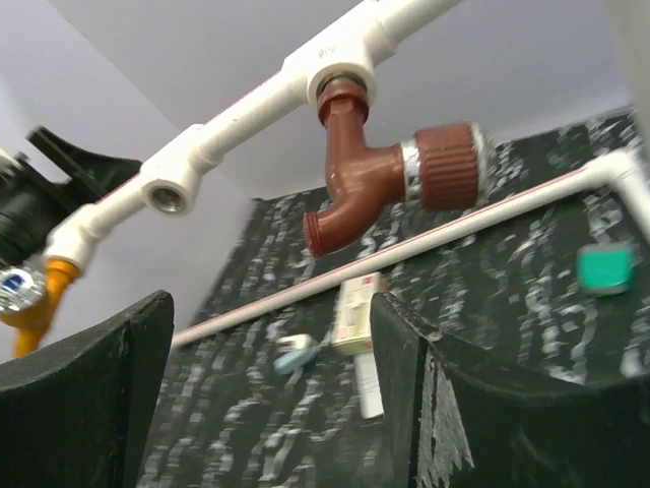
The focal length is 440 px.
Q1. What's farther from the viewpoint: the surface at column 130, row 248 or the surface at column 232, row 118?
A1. the surface at column 130, row 248

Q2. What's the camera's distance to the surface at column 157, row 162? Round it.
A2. 30 cm

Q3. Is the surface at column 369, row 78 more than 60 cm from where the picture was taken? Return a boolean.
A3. false

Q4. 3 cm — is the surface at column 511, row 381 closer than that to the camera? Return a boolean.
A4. false

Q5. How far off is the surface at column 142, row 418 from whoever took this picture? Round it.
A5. 11 cm

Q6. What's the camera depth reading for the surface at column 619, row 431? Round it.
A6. 4 cm

